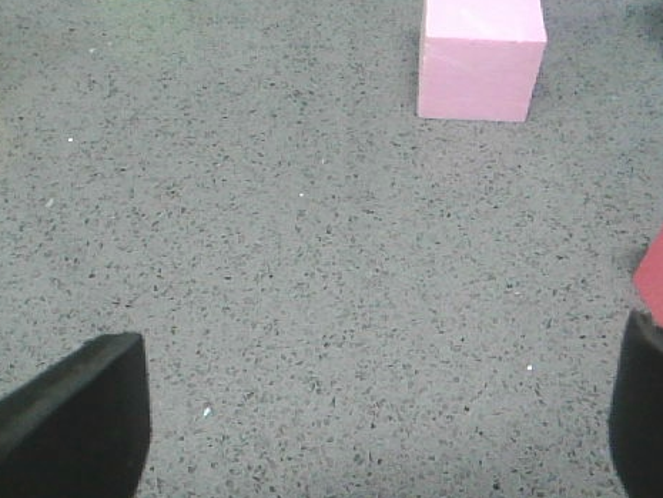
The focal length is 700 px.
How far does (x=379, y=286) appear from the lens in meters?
0.34

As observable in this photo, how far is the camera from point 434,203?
36.4cm

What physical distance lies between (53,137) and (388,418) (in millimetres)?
244

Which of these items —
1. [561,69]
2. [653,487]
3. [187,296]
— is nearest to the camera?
[653,487]

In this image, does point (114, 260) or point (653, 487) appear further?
point (114, 260)

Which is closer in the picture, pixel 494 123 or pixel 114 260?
pixel 114 260

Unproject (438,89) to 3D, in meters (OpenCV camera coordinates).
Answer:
(0.059, -0.088, 0.379)

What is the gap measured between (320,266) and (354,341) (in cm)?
4.4

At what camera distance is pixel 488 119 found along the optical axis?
0.39 meters

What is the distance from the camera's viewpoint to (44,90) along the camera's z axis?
0.42m

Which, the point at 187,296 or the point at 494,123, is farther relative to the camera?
the point at 494,123

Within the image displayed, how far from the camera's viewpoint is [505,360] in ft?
1.03

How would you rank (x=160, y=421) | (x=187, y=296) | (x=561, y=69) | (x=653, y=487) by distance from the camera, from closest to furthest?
(x=653, y=487) → (x=160, y=421) → (x=187, y=296) → (x=561, y=69)

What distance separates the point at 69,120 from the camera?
1.336 feet

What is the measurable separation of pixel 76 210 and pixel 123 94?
0.09 m

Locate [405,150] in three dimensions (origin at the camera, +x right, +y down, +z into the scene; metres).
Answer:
(0.041, -0.055, 0.386)

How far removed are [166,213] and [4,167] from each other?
0.10 meters

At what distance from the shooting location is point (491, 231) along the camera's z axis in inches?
13.88

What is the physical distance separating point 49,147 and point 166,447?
0.620ft

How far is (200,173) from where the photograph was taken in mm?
381

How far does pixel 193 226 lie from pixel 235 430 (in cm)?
11.0

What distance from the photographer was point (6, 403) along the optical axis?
8.0 centimetres

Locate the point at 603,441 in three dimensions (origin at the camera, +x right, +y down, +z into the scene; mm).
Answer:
(114, 80, 291)
